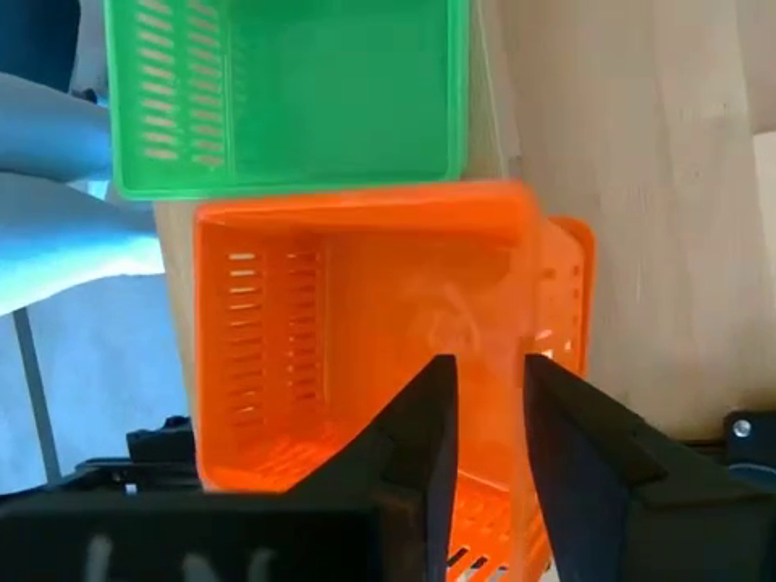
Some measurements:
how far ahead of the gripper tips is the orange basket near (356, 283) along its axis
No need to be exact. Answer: 0.14 m.
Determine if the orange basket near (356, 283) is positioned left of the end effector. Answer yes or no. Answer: Yes.
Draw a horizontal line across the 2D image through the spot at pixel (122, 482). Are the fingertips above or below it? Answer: Above.
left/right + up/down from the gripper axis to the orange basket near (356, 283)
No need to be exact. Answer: 0.05 m left / 0.03 m down.
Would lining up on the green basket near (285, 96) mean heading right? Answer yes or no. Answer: No.
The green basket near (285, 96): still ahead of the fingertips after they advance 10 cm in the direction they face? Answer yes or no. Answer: Yes.
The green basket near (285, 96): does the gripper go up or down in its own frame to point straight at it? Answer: Up.
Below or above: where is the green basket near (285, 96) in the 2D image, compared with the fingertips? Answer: Above.
